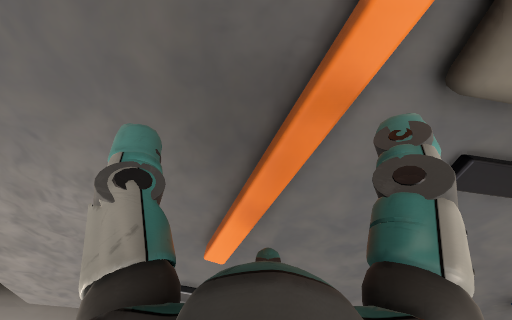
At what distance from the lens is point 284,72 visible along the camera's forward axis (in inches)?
5.25

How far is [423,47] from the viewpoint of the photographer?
0.12 m

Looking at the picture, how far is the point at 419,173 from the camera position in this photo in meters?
0.06

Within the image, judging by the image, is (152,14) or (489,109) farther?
(489,109)

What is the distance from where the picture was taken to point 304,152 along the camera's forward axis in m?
0.14

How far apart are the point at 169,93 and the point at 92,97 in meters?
0.06

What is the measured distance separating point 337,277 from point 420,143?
30.4cm

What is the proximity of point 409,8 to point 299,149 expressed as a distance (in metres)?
0.10

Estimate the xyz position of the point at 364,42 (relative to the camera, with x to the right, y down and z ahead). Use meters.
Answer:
(0.061, -0.067, 0.104)

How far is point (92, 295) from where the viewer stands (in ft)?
0.15

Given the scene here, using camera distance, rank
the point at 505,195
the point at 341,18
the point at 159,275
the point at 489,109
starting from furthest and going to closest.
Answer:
the point at 505,195 > the point at 489,109 > the point at 341,18 > the point at 159,275

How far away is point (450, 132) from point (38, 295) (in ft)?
2.36

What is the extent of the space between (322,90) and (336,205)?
0.14 m

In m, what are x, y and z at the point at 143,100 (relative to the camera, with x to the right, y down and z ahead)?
(-0.091, -0.048, 0.148)

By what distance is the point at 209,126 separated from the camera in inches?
6.24

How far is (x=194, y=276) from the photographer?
0.31 meters

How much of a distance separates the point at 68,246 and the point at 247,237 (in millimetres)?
269

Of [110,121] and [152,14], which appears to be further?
[110,121]

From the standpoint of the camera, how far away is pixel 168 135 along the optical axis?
0.17 metres

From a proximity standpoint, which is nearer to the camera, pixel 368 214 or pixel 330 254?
pixel 368 214

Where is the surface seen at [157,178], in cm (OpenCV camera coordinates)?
(-4.1, 0.8, 7.6)

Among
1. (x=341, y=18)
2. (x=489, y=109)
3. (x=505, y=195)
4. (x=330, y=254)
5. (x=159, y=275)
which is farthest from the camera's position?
(x=330, y=254)

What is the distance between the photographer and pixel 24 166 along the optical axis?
0.19m
